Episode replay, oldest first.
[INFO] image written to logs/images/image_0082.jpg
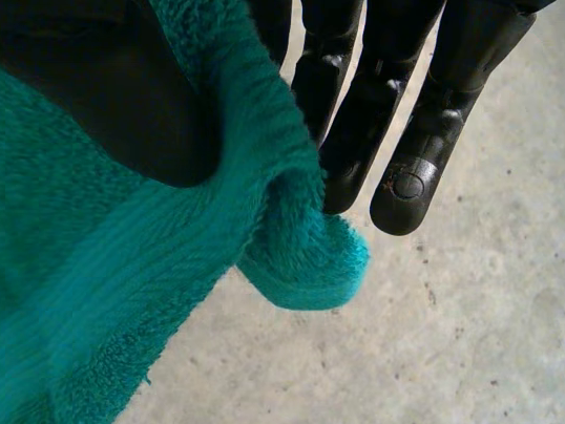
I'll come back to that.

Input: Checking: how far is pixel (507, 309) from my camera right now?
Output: 69.9 cm
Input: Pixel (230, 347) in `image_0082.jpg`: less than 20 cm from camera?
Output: no
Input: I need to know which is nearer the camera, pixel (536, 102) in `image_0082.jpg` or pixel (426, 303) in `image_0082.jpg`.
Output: pixel (426, 303) in `image_0082.jpg`
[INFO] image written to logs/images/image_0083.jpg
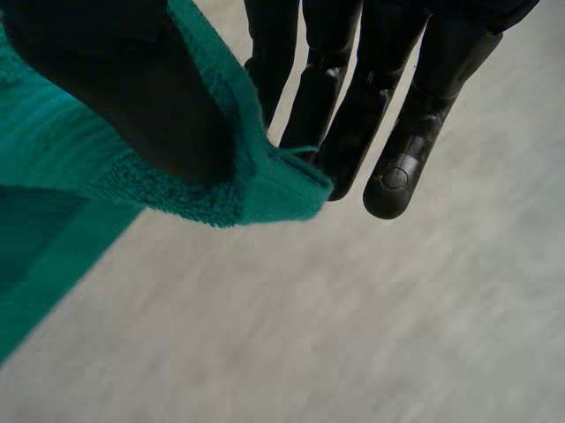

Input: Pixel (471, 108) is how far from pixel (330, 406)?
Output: 60.2 cm
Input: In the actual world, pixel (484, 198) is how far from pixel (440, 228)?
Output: 11.4 cm
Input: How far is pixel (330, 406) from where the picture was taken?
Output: 54.0 cm
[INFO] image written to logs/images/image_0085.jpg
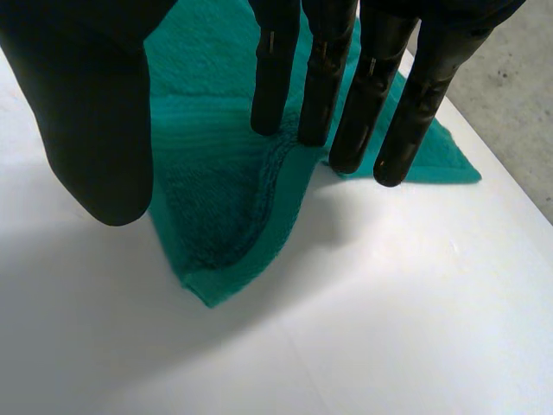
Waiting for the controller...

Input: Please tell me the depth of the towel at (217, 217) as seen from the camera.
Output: 13.7 cm
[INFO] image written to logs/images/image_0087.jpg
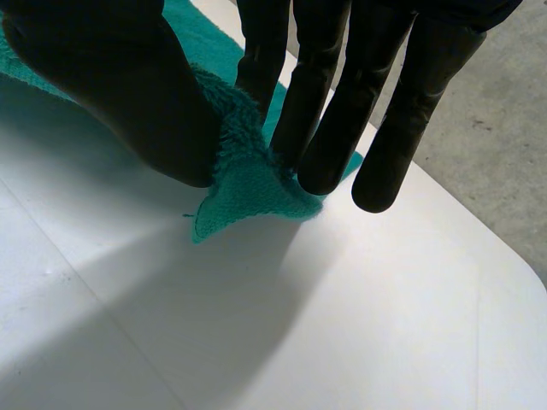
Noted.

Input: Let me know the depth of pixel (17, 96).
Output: 19.7 cm
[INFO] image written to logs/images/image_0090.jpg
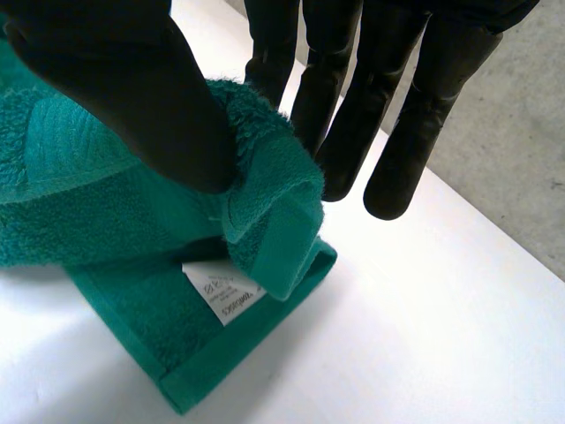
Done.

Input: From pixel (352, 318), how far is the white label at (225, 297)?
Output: 10.2 cm
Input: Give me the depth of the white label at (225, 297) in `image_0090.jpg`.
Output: 21.3 cm
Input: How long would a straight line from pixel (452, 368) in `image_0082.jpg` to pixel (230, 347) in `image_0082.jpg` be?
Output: 35.4 cm
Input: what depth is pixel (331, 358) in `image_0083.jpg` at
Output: 55.0 cm
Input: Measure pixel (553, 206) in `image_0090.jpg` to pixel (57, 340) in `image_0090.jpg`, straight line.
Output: 66.8 cm
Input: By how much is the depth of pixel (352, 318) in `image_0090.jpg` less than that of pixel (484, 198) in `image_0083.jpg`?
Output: 39.3 cm
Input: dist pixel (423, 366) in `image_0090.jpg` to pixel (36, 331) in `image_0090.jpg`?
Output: 25.0 cm
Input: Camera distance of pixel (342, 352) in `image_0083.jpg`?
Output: 55.6 cm
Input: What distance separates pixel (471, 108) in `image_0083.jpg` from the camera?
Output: 67.5 cm
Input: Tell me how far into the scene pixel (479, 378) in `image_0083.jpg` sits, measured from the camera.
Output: 59.6 cm
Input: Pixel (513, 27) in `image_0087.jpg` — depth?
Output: 45.6 cm
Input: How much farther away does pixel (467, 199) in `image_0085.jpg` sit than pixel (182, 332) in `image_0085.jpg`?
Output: 21.8 cm
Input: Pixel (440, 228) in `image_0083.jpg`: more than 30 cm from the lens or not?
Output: yes
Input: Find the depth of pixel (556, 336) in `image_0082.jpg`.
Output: 71.5 cm
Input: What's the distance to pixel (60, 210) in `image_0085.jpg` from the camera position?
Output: 10.7 cm
